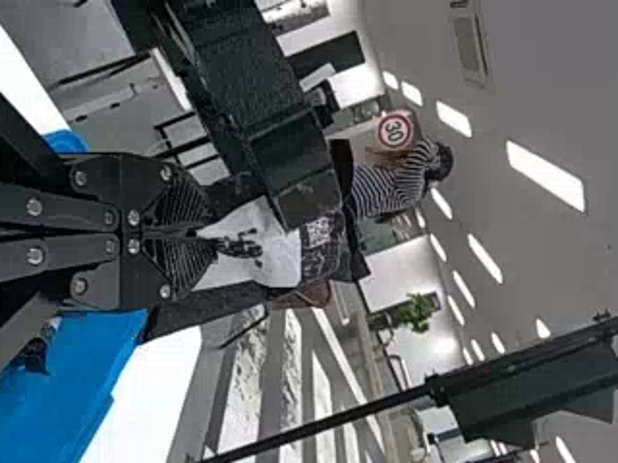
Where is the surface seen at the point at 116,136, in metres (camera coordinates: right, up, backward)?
(-1.048, 0.527, -2.402)

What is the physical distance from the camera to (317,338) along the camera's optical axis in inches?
201.78

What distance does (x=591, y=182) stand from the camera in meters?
2.875

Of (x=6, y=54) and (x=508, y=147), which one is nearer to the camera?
(x=6, y=54)

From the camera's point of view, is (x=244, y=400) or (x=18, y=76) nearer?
(x=18, y=76)

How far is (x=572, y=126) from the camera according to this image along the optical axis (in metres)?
2.891

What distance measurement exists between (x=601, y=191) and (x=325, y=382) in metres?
3.296

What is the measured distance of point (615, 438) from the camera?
12.428 feet

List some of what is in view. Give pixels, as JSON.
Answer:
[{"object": "packet", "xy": [323, 253]}]

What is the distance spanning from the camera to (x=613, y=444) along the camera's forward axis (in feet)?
12.673

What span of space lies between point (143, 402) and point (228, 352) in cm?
223.0

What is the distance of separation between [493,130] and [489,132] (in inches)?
5.50

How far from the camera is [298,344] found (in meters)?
4.239

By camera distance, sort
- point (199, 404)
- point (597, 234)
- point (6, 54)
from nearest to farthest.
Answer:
1. point (6, 54)
2. point (199, 404)
3. point (597, 234)

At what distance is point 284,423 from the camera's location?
312.7 cm

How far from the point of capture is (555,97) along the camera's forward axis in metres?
2.996

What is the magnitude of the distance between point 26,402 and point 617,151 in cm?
312.9

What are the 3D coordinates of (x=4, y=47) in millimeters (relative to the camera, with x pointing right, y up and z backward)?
(-390, 239, -576)
